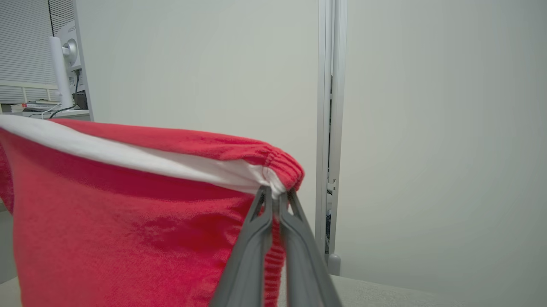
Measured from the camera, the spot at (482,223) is 529 mm away.
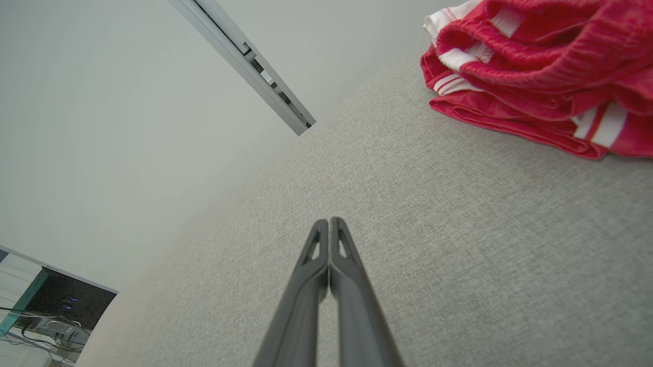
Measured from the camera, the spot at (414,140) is 214 mm away.
